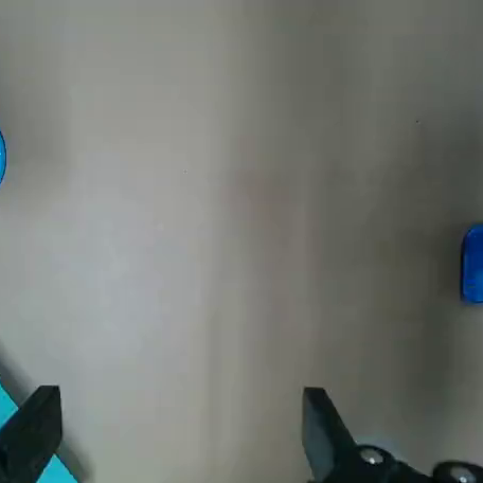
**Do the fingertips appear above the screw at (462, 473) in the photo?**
yes

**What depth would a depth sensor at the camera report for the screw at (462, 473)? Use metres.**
0.089

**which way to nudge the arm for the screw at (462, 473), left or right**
right

